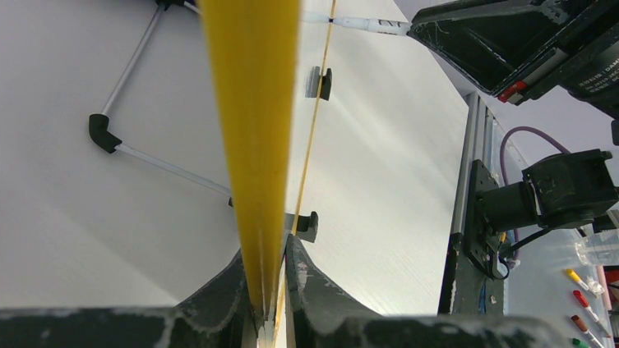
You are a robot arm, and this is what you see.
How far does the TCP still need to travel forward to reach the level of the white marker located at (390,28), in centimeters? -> Still 20.5 centimeters.
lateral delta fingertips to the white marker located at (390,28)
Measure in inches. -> Maybe 3.8 inches to the right.
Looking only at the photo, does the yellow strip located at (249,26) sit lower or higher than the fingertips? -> The yellow strip located at (249,26) is higher in the photo.
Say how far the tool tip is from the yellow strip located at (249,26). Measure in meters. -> That's about 0.116 meters.
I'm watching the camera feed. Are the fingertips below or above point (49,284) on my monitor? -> The fingertips appear above point (49,284) in the image.
